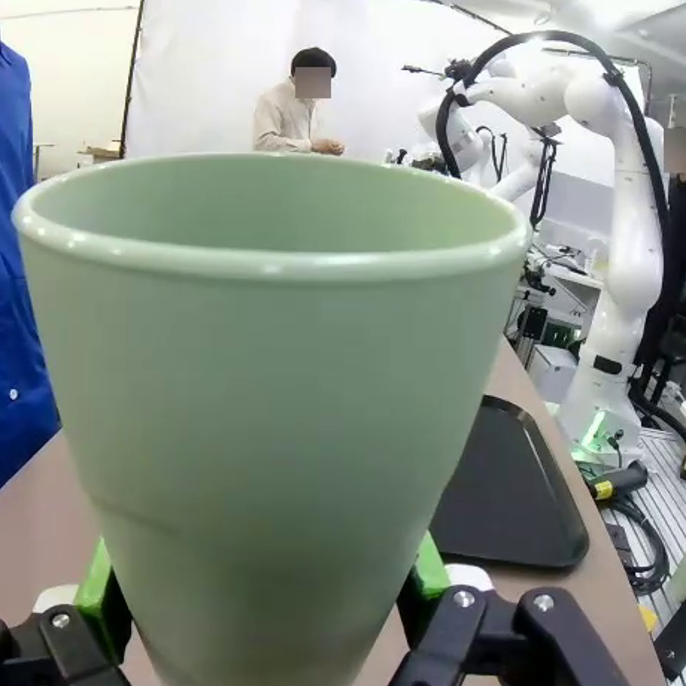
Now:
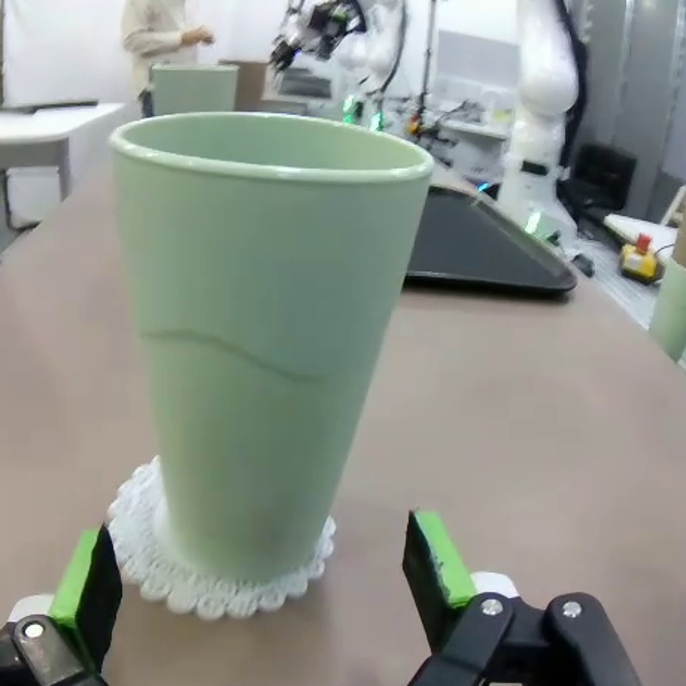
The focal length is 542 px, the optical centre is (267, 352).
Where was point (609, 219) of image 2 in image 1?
[683, 409]
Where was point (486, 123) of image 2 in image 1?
[588, 272]
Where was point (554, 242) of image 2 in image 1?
[614, 443]
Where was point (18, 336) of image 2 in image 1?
[26, 550]
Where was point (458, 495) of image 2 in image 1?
out of view
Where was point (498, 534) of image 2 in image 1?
out of view
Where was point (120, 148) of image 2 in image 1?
moved
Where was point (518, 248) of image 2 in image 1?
[549, 495]
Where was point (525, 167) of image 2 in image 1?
[597, 364]
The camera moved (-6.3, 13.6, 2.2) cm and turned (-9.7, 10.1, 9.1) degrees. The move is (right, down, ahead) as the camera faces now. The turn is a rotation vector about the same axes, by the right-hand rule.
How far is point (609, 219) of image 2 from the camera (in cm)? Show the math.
In image 1: (683, 409)
Lens distortion: too large to triangulate
Depth ≈ 111.8 cm
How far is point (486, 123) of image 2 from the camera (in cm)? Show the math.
In image 1: (588, 272)
Lens distortion: too large to triangulate
Depth ≈ 225.9 cm
